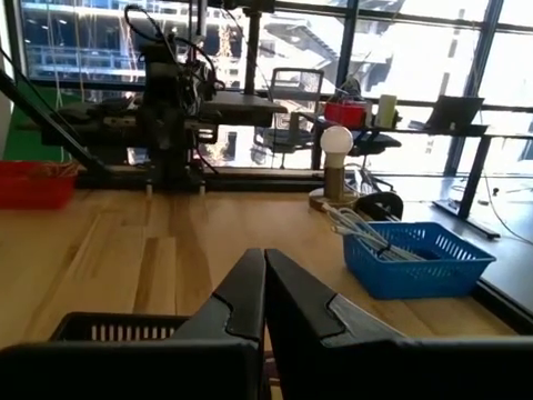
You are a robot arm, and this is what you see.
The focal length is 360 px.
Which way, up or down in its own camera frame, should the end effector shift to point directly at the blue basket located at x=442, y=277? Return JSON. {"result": "down"}
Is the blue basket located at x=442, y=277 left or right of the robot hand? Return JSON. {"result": "right"}
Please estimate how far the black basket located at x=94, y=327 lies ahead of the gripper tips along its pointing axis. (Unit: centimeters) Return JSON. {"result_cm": 13.7}
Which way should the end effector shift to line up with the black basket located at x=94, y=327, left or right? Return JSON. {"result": "left"}
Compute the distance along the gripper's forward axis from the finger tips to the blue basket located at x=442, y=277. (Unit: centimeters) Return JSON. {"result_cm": 27.0}
